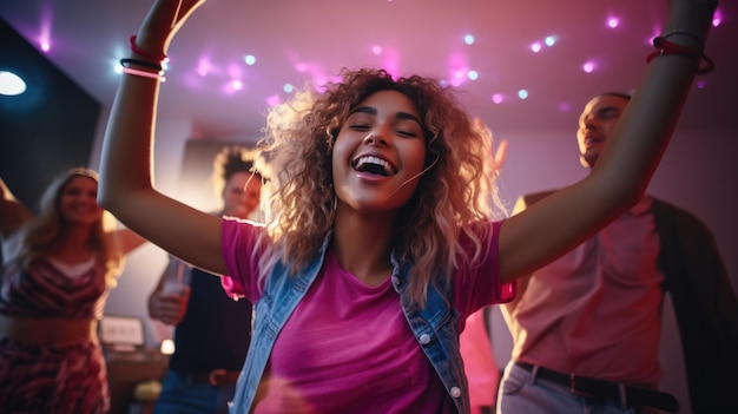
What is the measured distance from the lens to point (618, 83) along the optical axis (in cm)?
309

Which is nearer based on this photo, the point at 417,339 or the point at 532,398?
the point at 417,339

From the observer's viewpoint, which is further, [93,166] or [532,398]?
[93,166]

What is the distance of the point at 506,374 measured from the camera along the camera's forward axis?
1.58 metres

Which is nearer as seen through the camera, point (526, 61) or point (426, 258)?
point (426, 258)

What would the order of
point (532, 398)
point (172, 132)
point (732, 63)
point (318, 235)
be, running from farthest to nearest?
1. point (172, 132)
2. point (732, 63)
3. point (532, 398)
4. point (318, 235)

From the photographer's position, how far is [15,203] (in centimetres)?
232

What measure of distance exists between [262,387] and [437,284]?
34cm

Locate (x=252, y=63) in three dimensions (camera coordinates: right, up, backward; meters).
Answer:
(-0.77, 0.96, -3.17)

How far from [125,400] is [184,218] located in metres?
3.18

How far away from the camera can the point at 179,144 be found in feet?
13.6

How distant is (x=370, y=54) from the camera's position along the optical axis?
9.66 ft

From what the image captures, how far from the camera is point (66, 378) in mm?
1941

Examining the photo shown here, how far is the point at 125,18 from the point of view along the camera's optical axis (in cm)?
272

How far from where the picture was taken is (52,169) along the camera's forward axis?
11.1ft

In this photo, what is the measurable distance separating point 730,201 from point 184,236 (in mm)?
3852

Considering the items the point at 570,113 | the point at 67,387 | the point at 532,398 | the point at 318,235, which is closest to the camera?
the point at 318,235

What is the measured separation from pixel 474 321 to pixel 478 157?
1.22 meters

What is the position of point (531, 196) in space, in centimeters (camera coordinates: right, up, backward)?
(60, 4, -176)

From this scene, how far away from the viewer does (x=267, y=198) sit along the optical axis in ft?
3.49

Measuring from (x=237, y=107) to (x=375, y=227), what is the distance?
3.28 meters

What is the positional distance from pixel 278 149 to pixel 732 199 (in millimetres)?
3572

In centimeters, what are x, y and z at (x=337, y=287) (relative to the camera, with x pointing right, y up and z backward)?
(-6, -14, -85)
